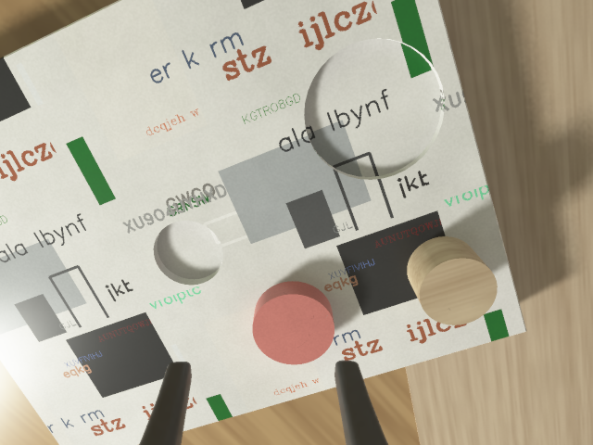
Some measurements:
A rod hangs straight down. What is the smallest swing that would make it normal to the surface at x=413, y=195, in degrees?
0
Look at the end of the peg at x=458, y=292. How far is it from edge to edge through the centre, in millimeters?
24
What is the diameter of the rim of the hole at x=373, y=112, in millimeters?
43
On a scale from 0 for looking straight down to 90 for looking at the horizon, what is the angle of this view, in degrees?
21
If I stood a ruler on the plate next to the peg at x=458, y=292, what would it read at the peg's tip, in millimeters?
18
